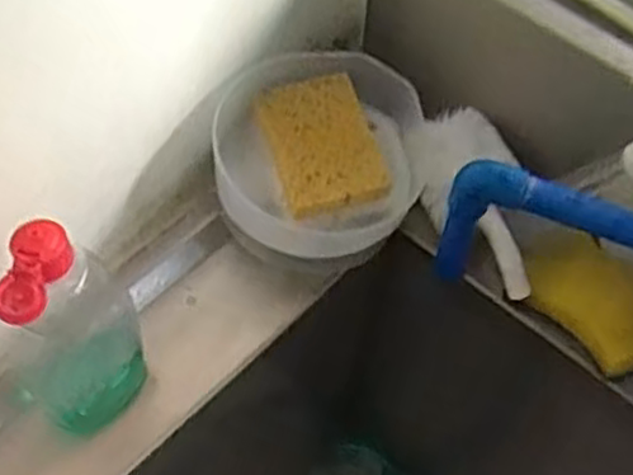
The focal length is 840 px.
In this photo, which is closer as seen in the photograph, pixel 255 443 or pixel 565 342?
pixel 565 342

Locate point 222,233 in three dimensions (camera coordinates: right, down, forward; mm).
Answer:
(-66, -3, 593)

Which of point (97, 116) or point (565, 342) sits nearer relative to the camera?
point (97, 116)

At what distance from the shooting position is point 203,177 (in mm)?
591

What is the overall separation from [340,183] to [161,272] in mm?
135

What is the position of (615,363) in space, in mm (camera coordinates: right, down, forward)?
(192, 81, 537)

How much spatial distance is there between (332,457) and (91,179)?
477 mm

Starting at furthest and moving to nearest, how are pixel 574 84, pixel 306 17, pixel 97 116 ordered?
pixel 306 17, pixel 574 84, pixel 97 116

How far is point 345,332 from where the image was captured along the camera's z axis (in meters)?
0.866

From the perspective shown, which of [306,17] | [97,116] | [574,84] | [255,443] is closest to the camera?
[97,116]

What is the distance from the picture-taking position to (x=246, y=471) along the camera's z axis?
83.0 cm

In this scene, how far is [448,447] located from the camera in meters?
0.883

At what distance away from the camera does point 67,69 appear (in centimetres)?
42.4

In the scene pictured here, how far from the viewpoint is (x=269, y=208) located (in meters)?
0.567

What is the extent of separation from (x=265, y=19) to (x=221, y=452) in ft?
1.441

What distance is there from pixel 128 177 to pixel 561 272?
0.292 m

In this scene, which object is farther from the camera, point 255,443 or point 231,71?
point 255,443

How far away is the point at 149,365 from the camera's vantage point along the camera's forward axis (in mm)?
537

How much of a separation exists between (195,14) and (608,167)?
0.262 meters

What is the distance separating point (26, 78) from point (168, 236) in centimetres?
19.5

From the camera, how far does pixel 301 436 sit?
85.7cm

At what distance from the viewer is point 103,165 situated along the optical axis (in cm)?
49.8

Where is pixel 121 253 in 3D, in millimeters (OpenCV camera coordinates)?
(-129, 10, 556)
